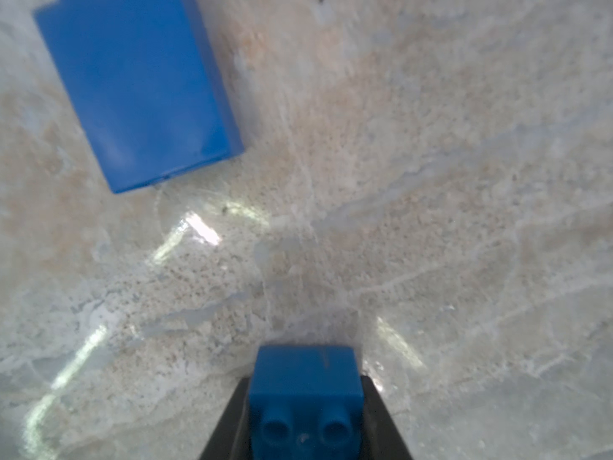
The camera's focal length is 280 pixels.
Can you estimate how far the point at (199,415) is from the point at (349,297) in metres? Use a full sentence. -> In the real scene, the point at (349,297) and the point at (199,415) are separated by 0.070m, point to point.
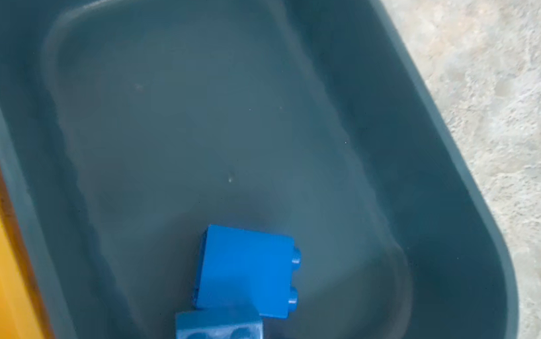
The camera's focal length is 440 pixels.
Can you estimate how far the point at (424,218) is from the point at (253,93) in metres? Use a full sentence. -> In the real scene, the point at (253,93) and the point at (424,218) are separated by 0.107m, point to point.
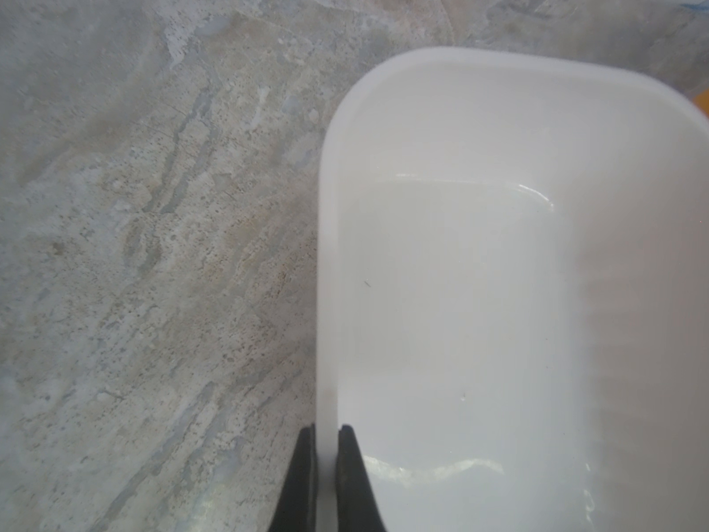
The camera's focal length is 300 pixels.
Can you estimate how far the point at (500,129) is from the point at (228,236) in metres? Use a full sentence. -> In the real scene, the point at (228,236) and the point at (500,129) are separated by 0.136m, point to point.
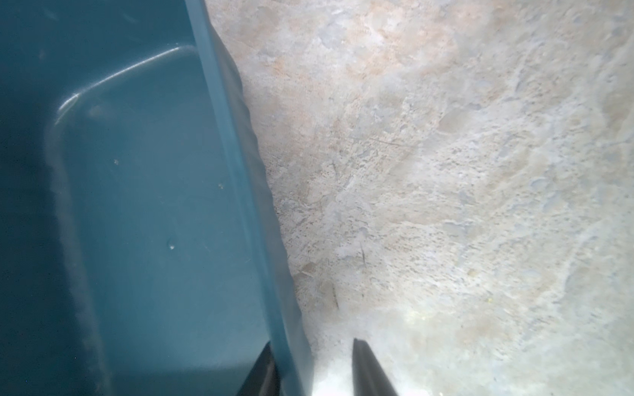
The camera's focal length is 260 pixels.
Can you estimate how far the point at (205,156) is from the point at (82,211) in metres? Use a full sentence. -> In the real scene, the point at (82,211) and the point at (205,156) are separated by 0.093m, point to point.
